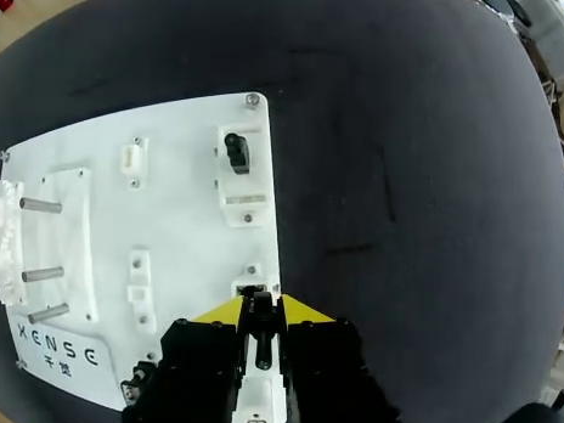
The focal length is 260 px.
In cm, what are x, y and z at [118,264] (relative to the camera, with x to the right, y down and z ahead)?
(-11.5, 3.8, 15.2)

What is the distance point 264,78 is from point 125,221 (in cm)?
14.7

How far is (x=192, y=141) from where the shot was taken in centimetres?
16.2

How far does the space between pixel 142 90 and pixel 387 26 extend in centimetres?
23.7

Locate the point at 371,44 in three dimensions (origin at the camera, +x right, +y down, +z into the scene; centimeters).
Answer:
(8.2, -15.0, 18.7)

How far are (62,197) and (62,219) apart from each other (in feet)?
0.06

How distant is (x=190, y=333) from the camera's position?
0.233ft

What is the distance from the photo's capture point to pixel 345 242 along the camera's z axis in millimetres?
170

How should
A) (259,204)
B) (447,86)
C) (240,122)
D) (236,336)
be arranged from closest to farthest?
(236,336), (259,204), (240,122), (447,86)

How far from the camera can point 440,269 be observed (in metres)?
0.17

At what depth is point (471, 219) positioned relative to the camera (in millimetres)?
178

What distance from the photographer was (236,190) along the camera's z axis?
142mm

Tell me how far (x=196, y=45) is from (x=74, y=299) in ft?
0.76

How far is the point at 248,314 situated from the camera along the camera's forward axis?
0.305ft

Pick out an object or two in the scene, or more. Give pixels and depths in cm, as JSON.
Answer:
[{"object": "white connector", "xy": [259, 398], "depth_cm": 10.7}]

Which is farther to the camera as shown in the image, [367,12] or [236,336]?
[367,12]

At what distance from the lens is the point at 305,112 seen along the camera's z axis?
17.7cm

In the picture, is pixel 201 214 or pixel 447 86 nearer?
pixel 201 214
